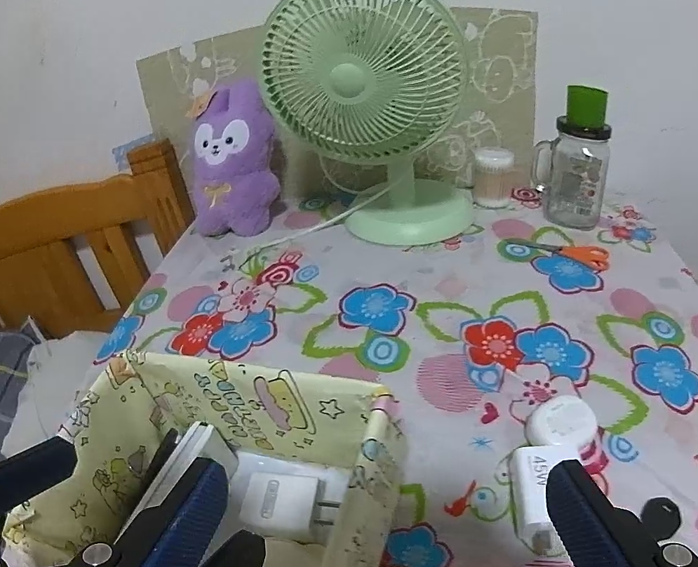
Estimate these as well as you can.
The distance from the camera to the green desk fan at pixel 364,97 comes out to 39 cm.
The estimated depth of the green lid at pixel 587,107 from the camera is 43 cm.
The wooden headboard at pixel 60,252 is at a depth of 75 cm.
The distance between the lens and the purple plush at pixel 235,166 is 57 cm.
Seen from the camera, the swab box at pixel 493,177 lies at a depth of 56 cm.
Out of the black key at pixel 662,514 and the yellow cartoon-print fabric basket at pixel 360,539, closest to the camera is the yellow cartoon-print fabric basket.
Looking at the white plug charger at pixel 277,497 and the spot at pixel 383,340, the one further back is the spot at pixel 383,340.
